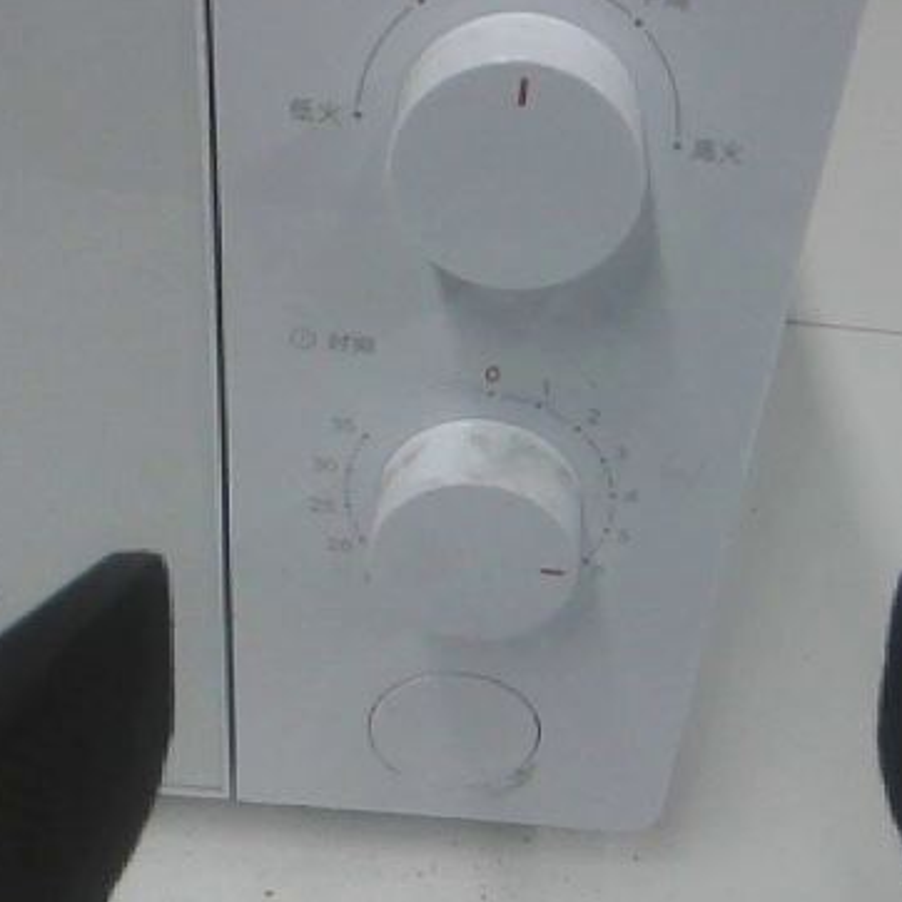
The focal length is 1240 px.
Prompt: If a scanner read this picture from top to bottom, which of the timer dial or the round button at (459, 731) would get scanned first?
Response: The timer dial

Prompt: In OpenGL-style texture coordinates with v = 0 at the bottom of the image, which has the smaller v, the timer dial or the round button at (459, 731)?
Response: The round button

